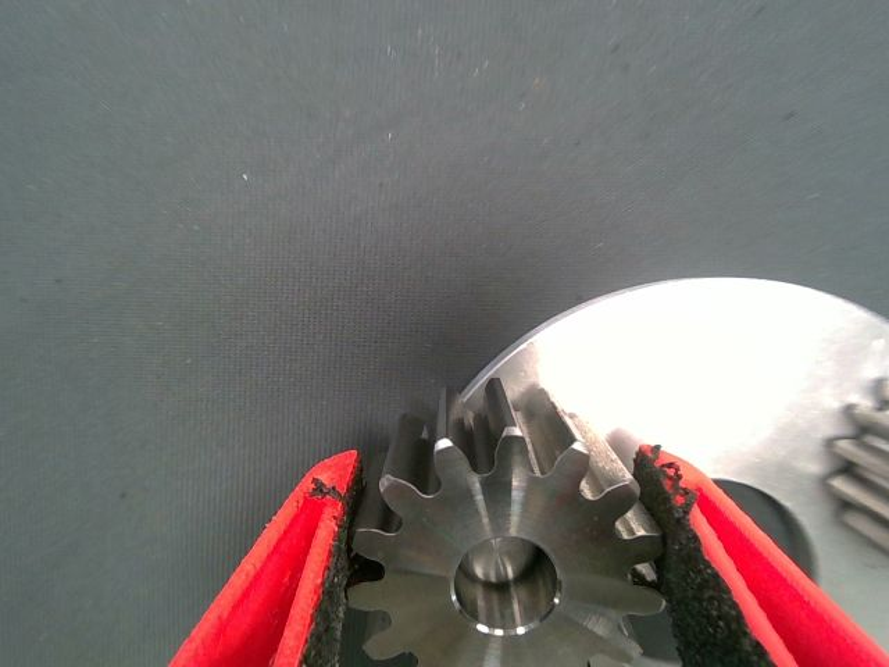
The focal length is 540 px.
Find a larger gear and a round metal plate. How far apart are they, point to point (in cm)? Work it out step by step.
Larger gear: at (507, 528), depth ≈ 7.7 cm
Round metal plate: at (736, 374), depth ≈ 10.9 cm
Offset in the image plane ≈ 5.4 cm
Depth offset = 10.9 − 7.7 = 3.2 cm
Total distance = √(offset in the image plane² + depth offset²) = √(5.4² + 3.2²) = 6.3 cm
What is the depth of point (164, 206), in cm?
11.5
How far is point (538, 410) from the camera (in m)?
0.099
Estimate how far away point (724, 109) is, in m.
0.111
